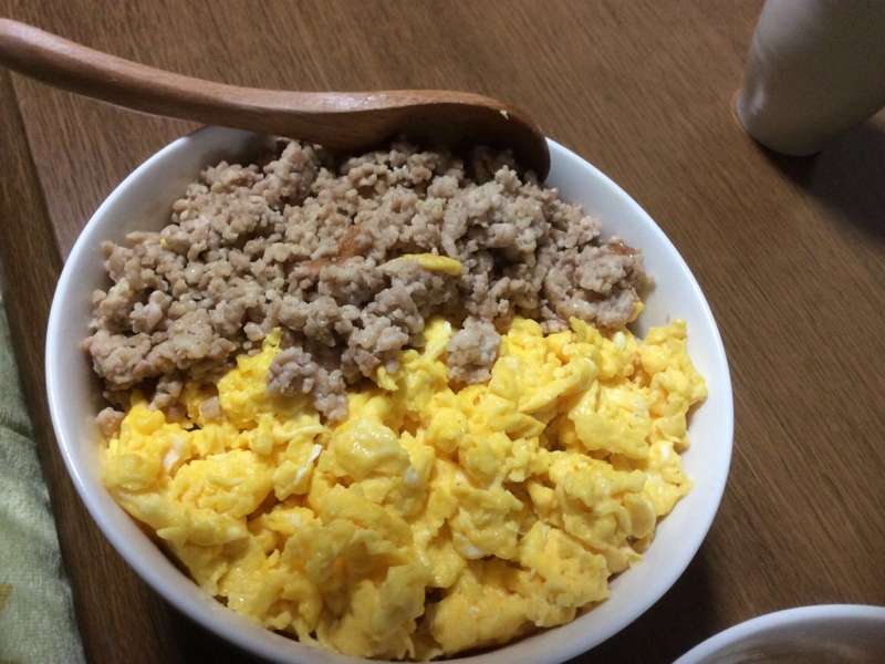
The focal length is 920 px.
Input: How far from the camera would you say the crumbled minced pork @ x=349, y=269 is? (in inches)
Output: That's 7.7 in.
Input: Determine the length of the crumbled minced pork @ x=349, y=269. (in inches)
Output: Best guess, 4.7 in.
